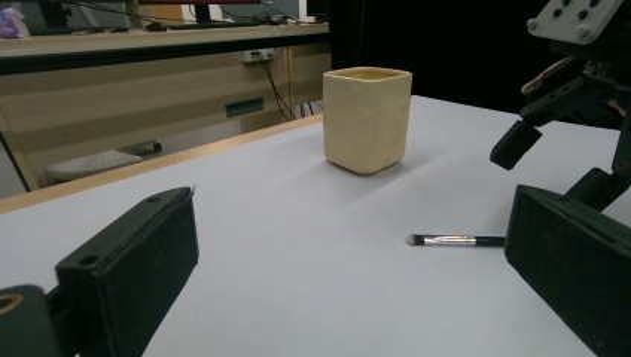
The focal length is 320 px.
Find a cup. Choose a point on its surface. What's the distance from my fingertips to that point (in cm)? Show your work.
Where the fingertips would meet: at (343, 200), depth ≈ 11.4 cm
Cup: at (366, 92), depth ≈ 32.6 cm
Forward = object depth − fingertip depth = 32.6 − 11.4 = 21.2 cm
Right of the fingertips ≈ 4.2 cm
Down from the fingertips ≈ -9.4 cm
Distance = √(forward² + right² + down²) = √(21.2² + 4.2² + (-9.4)²) = 23.6 cm
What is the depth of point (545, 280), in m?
0.076
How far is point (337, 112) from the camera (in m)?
0.358
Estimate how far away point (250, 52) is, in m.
1.522
